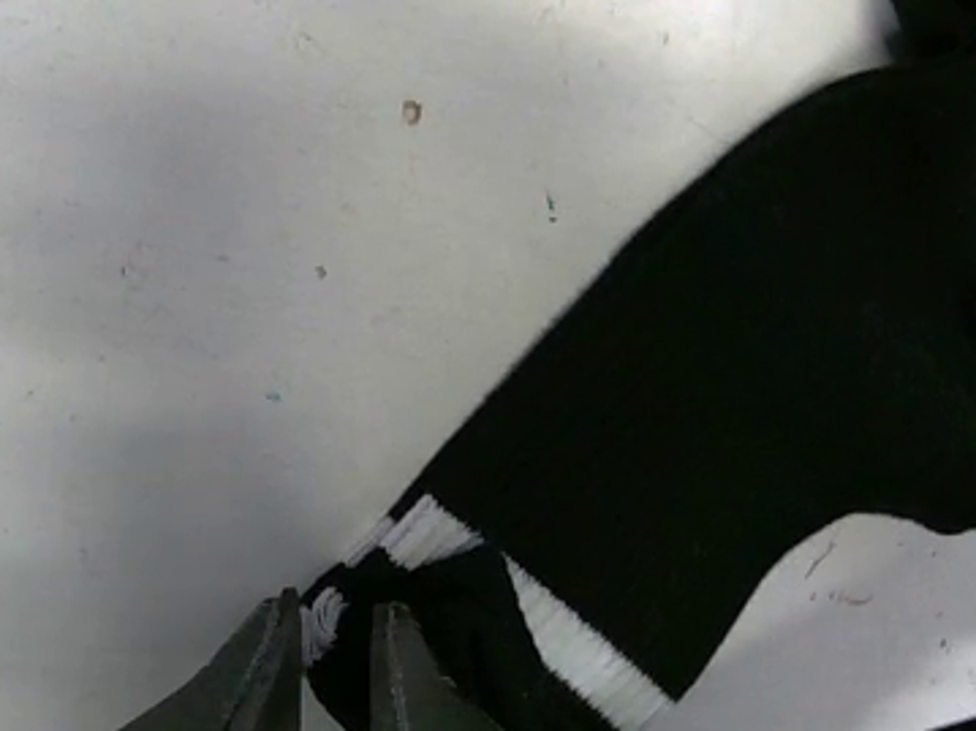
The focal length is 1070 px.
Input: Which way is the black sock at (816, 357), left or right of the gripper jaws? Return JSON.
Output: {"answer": "right"}
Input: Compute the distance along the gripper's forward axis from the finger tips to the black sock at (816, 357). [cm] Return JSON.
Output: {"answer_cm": 4.8}
